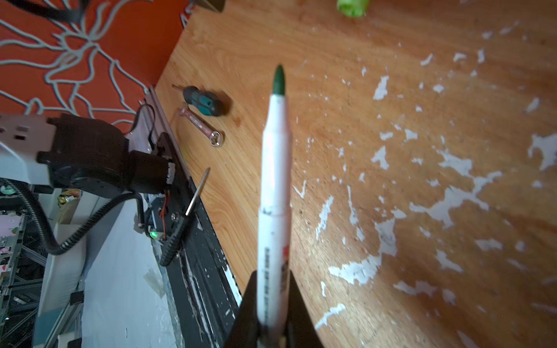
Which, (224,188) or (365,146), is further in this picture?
(224,188)

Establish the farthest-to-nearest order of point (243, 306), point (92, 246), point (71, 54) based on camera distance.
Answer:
point (92, 246) → point (71, 54) → point (243, 306)

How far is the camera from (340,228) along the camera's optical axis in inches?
6.38

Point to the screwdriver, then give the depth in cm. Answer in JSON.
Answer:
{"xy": [204, 102], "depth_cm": 27.7}

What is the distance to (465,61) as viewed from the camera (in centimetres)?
13.4

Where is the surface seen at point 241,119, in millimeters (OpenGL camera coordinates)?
(-43, 62, -269)

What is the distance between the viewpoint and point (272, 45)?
0.851 feet

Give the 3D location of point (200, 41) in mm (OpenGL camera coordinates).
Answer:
(-145, 240, -396)

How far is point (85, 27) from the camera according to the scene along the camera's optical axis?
1.348ft

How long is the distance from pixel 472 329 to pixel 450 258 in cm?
3.4

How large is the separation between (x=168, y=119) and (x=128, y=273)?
0.297 meters

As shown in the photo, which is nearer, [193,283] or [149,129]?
[193,283]

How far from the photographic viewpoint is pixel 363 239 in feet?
0.494

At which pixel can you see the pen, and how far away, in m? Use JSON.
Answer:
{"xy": [276, 196], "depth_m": 0.055}

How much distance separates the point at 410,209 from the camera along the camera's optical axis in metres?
0.137

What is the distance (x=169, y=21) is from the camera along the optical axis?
47.9 centimetres

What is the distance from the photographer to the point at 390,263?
5.39 inches

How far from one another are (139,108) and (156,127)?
0.518 feet

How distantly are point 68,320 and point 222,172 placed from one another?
0.667 meters
